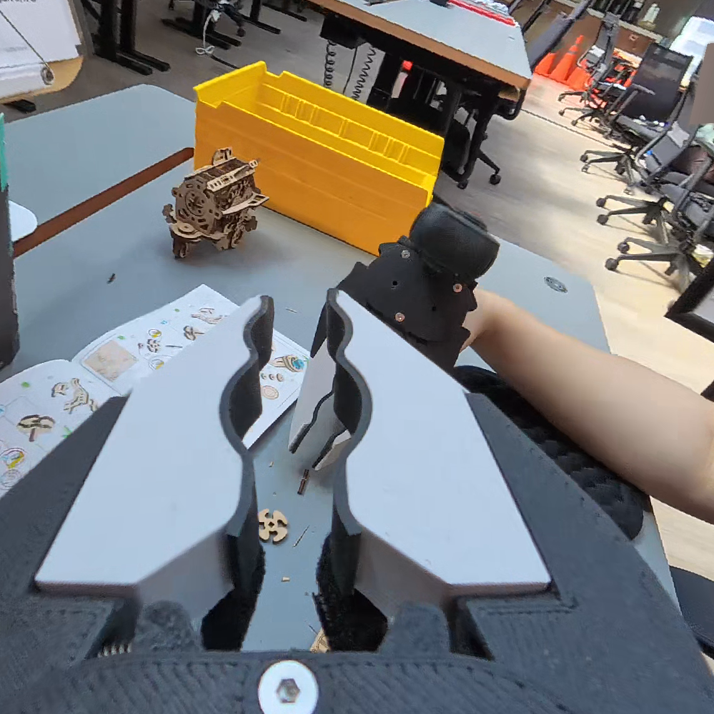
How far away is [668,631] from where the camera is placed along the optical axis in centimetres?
6.4

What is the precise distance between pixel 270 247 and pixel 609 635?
520 millimetres

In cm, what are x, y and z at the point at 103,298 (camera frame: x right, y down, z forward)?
(-21.1, -4.9, 39.5)

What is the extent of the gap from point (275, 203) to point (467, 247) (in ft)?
1.294

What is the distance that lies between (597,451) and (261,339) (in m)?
0.411

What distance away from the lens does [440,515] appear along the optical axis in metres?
0.075

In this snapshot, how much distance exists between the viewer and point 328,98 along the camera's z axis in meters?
0.694

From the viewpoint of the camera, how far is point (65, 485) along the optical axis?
0.241 feet

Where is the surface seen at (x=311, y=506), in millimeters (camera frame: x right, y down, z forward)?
(-32, 98, 335)

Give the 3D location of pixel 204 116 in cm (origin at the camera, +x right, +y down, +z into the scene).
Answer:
(-17.2, -27.1, 54.1)

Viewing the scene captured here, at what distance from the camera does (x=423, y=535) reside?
7.2cm

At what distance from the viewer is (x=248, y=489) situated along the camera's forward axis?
0.249ft

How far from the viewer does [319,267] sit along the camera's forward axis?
551mm

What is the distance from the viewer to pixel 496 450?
86 millimetres

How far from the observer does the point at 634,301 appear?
2.746m

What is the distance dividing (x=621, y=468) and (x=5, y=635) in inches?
18.79
